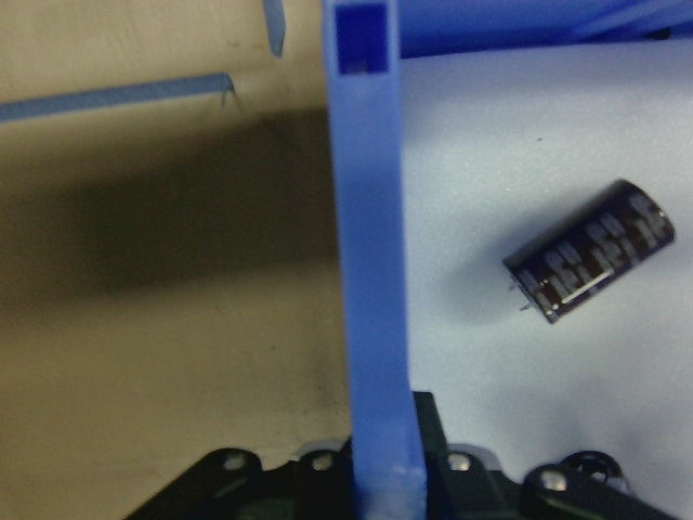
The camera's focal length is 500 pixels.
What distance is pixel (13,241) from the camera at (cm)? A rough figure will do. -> 24 cm.
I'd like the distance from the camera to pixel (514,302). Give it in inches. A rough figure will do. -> 10 in.
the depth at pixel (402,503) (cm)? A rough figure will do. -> 10 cm.
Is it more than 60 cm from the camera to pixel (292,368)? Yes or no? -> No.
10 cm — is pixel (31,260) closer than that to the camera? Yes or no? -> No.
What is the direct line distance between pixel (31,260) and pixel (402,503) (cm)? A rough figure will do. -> 22 cm.
